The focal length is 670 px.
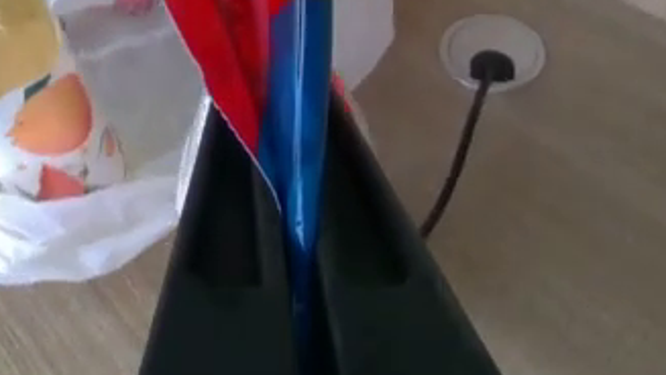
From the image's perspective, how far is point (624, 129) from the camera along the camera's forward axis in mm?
378

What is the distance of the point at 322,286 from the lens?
8.1 cm

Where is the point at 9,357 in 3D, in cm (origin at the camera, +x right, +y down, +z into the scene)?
(-16.0, 8.5, 31.6)

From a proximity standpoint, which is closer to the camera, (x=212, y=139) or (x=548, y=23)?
(x=212, y=139)

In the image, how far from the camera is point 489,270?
0.340 metres

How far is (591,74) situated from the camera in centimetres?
39.7

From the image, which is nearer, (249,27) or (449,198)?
(249,27)

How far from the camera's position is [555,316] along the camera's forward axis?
0.328m

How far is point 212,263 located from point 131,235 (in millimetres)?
223

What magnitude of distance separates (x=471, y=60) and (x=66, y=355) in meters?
0.277

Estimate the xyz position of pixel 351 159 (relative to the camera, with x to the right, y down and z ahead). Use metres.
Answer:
(0.002, -0.004, 0.096)

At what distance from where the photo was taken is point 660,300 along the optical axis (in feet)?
1.089

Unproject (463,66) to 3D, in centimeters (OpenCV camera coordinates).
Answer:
(7.5, -7.2, 40.4)

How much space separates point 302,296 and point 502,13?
0.375 meters

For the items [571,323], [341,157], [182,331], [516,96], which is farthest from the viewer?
[516,96]

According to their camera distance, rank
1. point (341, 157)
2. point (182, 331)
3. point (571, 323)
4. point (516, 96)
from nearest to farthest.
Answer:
1. point (182, 331)
2. point (341, 157)
3. point (571, 323)
4. point (516, 96)

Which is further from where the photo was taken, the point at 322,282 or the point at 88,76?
the point at 88,76

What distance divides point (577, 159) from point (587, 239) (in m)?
0.045

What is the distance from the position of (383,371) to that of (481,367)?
0.011 metres

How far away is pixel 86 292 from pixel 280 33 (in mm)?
284

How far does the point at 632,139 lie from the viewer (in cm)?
37.5

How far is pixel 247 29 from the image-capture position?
91mm

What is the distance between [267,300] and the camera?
8.0 cm
